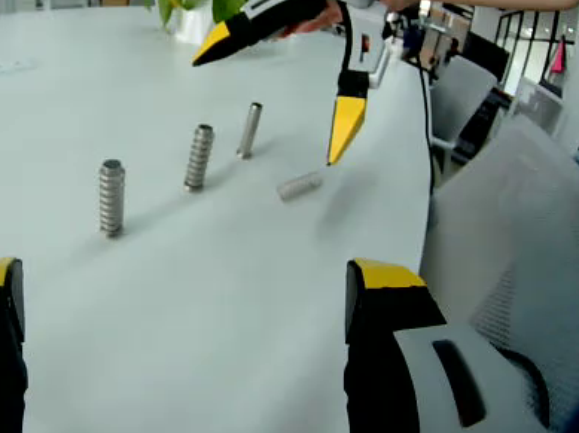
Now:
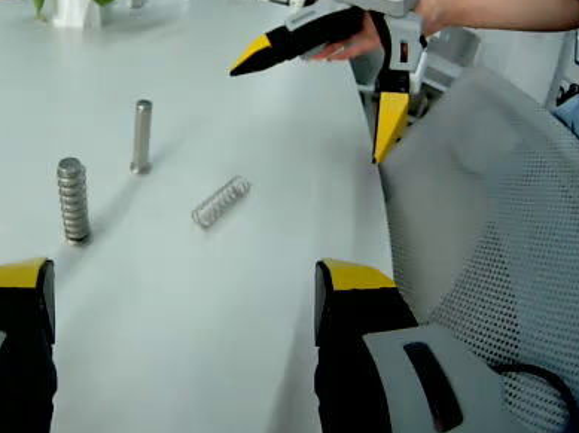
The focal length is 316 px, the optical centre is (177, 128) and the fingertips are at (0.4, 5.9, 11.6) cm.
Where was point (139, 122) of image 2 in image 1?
[250, 119]
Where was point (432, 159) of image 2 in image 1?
[471, 196]
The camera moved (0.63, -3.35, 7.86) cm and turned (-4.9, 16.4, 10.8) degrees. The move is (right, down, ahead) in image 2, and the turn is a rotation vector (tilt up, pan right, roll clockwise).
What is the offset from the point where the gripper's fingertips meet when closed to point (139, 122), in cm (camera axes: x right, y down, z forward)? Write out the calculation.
Same point in image 1: (250, 119)
Lens distortion: small
Without the rotation = (250, 119) rotated by (4.9, -16.4, -10.8) degrees = (153, 87)
Disparity in y = 87 − 122 = -35 px
Pixels from centre = 87 − 128 = -41 px
Depth = (focal length × move down − pixels from centre × move ahead) ÷ disparity = (316 × (-3.35) − (-41) × 7.86) ÷ (-35) = (-1058.6 − (-322.26)) ÷ (-35) = -736.34 ÷ (-35) = 21.0 cm
Right of the camera = (x − centre x) × depth ÷ focal length = (139 − 177) × 21.0 ÷ 316 = -2.5 cm
Down from the camera = (y − centre y) × depth ÷ focal length = (122 − 128) × 21.0 ÷ 316 = -0.4 cm
Offset = (right, down, depth) − fingertips = (-2.5, -0.4, 21.0) − (0.4, 5.9, 11.6) = (-2.9, -6.3, 9.4) cm
Would the fingertips close on that exact spot? no
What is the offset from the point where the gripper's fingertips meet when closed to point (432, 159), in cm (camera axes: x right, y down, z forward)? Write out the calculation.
Same point in image 1: (471, 196)
Lens distortion: too large to triangulate
Depth ≈ 22.0 cm
Right of the camera ≈ 23.5 cm
Down from the camera ≈ 2.9 cm
Offset = (right, down, depth) − fingertips = (23.5, 2.9, 22.0) − (0.4, 5.9, 11.6) = (23.1, -3.0, 10.4) cm
Would the fingertips close on that exact spot? no
